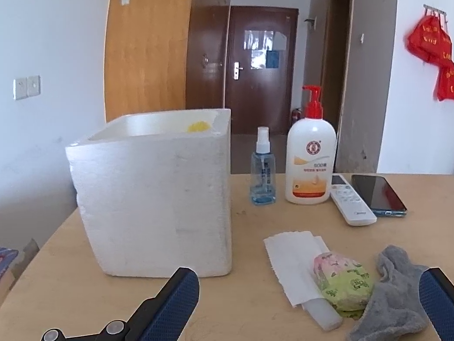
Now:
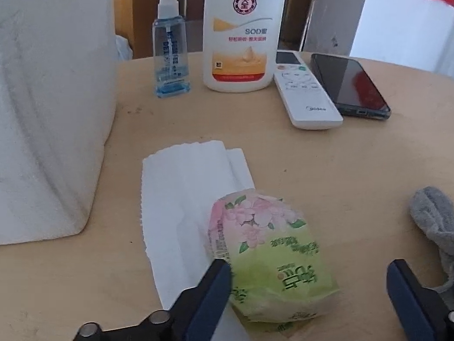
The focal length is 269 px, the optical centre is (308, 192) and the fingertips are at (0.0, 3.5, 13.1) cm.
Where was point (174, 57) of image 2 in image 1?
[267, 179]
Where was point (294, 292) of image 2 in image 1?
[359, 290]
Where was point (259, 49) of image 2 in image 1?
[322, 177]
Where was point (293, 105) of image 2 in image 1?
[346, 211]
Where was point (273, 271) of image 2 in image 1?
[349, 282]
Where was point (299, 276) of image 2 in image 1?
[361, 284]
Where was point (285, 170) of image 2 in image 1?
[346, 247]
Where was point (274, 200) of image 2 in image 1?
[345, 256]
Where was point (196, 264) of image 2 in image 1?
[309, 284]
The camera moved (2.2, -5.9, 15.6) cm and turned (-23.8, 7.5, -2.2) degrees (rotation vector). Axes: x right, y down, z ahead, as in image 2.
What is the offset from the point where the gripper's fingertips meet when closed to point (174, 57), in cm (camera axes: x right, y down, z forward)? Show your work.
In image 1: (267, 179)
Lens distortion: too large to triangulate
Depth by eye ~ 22.8 cm
Right of the camera ~ -13.9 cm
Down from the camera ~ -14.0 cm
Offset = (right, down, depth) - fingertips = (-13.9, -14.0, 22.8) - (0.0, 3.5, 13.1) = (-13.9, -17.5, 9.7) cm
Would closing now pinch that exact spot? no
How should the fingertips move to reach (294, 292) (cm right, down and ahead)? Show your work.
In image 1: (359, 290)
Lens distortion: small
Without the rotation = (359, 290) rotated by (23.8, -7.5, 2.2) degrees = (319, 175)
Disparity in y = 175 - 292 = -117 px
Pixels from centre = 175 - 192 = -17 px
Depth = (focal length * move down - pixels from centre * move ahead) / disparity = (269 * (-5.9) - (-17) * 15.6) / (-117) = (-1587.1 - (-265.2)) / (-117) = -1321.9 / (-117) = 11.3 cm
Right of the camera ~ -0.6 cm
Down from the camera ~ 4.4 cm
Offset = (right, down, depth) - fingertips = (-0.6, 4.4, 11.3) - (0.0, 3.5, 13.1) = (-0.6, 0.9, -1.8) cm
Would closing now pinch that exact spot? yes
